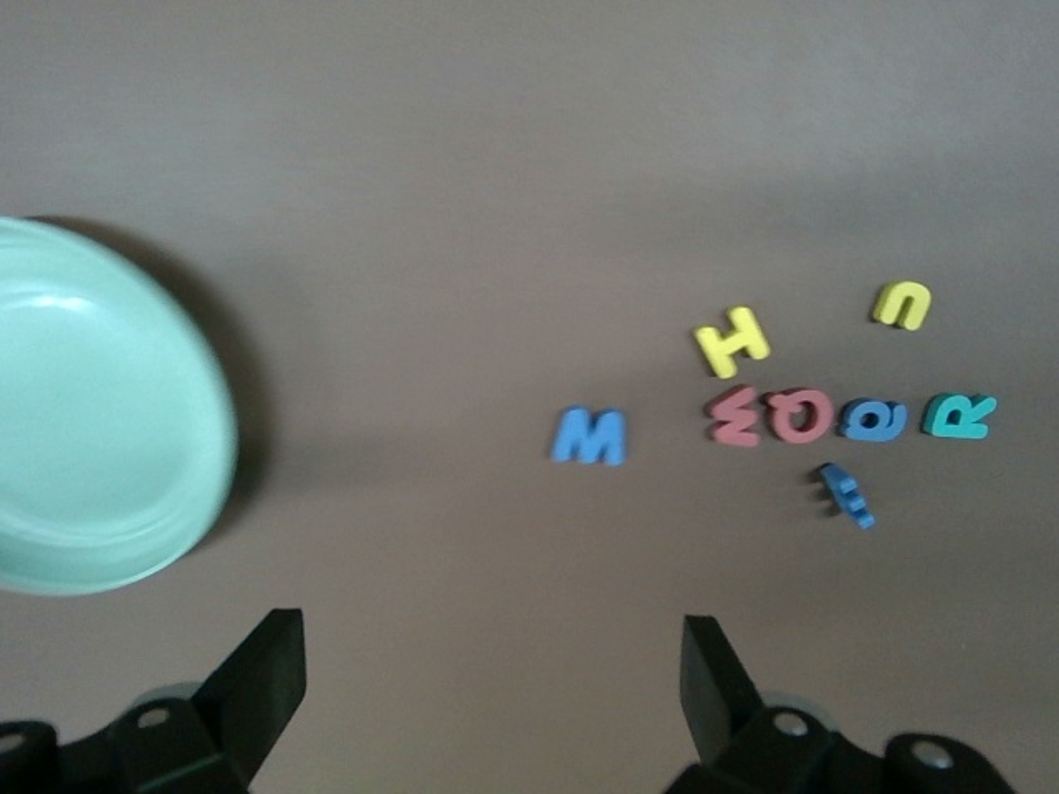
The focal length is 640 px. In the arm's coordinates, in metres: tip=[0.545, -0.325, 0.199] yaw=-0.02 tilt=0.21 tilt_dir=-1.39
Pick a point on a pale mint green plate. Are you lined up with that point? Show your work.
Pale mint green plate: pixel (116, 404)
Going straight down, the gripper lands at: (500, 412)
Error right in the picture ≈ -0.204 m
Error up in the picture ≈ 0.013 m
Picture right, in the arm's axes = (cos(yaw), sin(yaw)) = (cos(-0.02), sin(-0.02)) = (1.000, -0.020)
Picture up, in the arm's axes = (-sin(yaw), cos(yaw)) = (0.020, 1.000)
Move = error right × picture right + error up × picture up = -0.204 × (1.000, -0.020) + 0.013 × (0.020, 1.000) = (-0.204, 0.017) m
Goal = tip + move = (0.545, -0.325) + (-0.204, 0.017) = (0.341, -0.308) m
Distance to move = √((-0.204)² + 0.017²) = 0.205 m
Lined up (within 0.02 m)? 0.205 ≥ 0.02, so no
